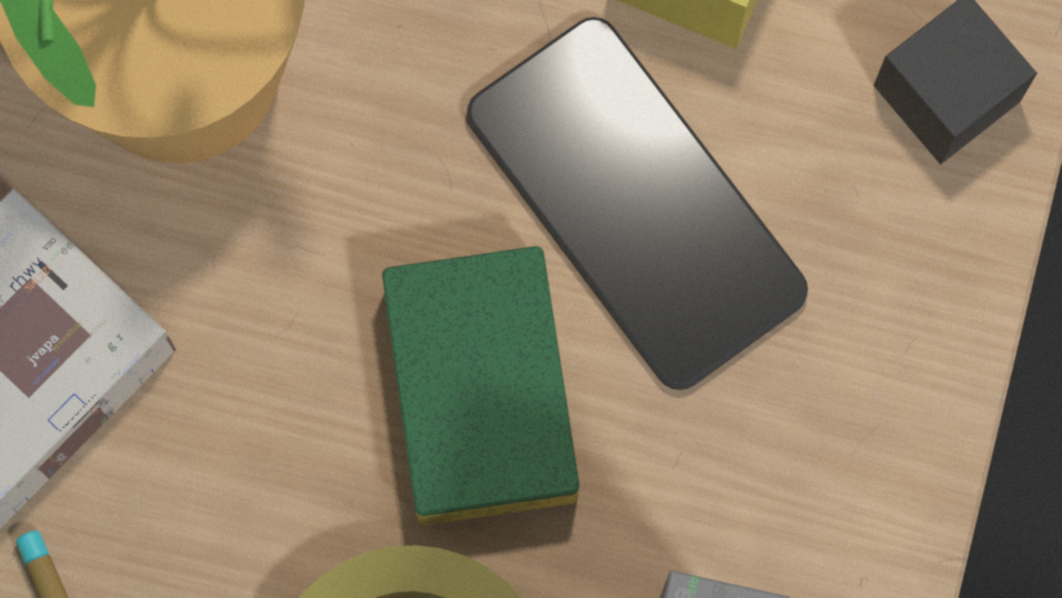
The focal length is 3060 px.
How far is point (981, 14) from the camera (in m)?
1.20
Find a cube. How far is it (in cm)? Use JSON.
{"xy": [953, 78], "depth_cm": 119.6}
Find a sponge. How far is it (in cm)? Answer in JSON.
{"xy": [480, 385], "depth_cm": 118.1}
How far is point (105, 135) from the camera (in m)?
1.14
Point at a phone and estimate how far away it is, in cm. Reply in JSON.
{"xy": [637, 203], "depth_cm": 122.1}
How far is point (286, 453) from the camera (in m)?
1.21
